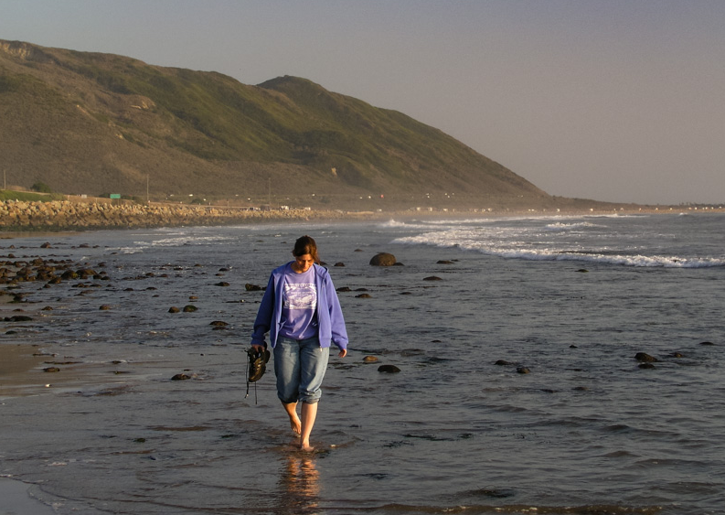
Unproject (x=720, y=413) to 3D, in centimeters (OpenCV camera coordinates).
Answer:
(317, 138, 753)

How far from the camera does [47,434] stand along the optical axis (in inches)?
281

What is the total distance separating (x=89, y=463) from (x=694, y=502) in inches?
165

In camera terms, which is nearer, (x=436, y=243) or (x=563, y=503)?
(x=563, y=503)

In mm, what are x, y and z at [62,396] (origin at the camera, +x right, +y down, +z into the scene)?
(-3010, 1395, 8613)

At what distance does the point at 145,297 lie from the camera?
60.6 ft

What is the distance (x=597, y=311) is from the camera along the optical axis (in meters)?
15.1

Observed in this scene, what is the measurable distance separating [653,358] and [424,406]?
3.53 m

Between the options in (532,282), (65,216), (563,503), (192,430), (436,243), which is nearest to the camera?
(563,503)

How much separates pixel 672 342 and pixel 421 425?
554 centimetres

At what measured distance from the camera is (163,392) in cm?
877

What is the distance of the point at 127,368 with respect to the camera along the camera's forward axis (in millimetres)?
10267

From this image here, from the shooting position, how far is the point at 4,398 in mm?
8549

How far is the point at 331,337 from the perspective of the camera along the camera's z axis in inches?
275

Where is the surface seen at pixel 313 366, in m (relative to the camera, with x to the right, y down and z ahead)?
(-0.40, 0.88, 6.90)

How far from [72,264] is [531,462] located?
25.1m

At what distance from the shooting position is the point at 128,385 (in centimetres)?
918

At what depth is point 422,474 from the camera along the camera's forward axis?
5966 mm

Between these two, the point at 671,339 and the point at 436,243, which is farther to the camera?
the point at 436,243

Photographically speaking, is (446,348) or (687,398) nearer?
(687,398)

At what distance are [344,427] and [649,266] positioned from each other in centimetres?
2044

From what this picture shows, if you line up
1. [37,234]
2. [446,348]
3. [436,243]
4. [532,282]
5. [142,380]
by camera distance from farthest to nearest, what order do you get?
[37,234]
[436,243]
[532,282]
[446,348]
[142,380]

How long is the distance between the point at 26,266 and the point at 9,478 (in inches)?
853
